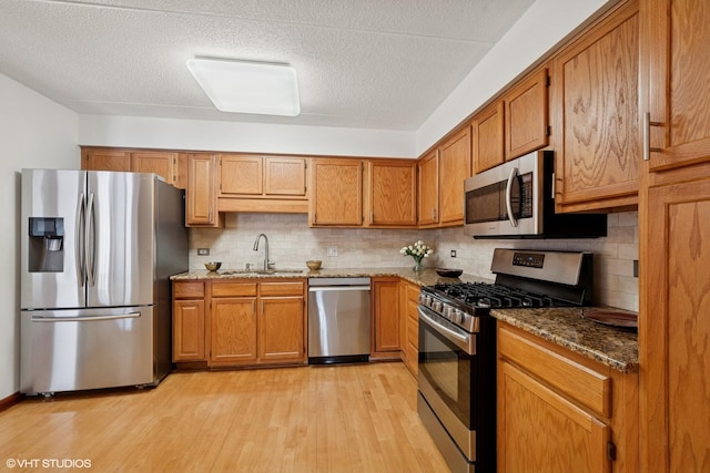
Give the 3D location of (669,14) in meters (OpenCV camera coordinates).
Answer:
(0.83, -0.58, 0.82)

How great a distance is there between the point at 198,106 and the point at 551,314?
325 cm

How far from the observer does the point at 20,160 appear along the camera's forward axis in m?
2.55

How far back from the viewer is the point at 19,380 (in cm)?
251

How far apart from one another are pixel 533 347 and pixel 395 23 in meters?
1.83

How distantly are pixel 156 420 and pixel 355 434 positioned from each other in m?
1.42

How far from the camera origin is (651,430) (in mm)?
834

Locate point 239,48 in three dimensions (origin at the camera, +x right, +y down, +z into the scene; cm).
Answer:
(-75, -122, 203)

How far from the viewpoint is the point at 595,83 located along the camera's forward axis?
1.29 metres

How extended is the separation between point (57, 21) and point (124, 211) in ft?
4.39

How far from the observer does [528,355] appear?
1284 mm

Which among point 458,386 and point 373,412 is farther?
point 373,412

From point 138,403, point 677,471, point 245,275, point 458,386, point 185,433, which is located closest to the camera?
point 677,471

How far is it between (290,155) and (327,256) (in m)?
1.24

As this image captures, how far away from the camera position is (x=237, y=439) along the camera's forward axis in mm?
2014

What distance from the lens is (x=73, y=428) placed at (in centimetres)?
214

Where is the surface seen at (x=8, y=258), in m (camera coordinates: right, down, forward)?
(-2.70, 0.17, 2.44)

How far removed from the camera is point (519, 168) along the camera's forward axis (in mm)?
1688

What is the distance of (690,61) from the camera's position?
784mm

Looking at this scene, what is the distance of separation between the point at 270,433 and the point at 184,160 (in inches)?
107

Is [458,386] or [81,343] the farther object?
[81,343]

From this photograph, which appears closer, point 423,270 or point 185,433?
point 185,433

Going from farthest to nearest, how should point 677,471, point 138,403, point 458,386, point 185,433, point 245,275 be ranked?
point 245,275, point 138,403, point 185,433, point 458,386, point 677,471
